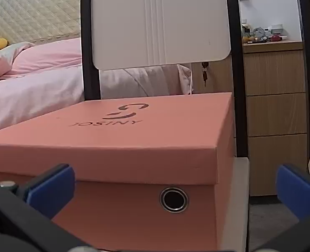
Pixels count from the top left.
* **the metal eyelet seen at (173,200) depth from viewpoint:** 27.0 cm.
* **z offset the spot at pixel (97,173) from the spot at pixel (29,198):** 17.7 cm.
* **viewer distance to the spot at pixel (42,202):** 10.1 cm.
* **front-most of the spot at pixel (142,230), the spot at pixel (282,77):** The spot at pixel (142,230).
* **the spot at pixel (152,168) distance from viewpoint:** 26.2 cm.
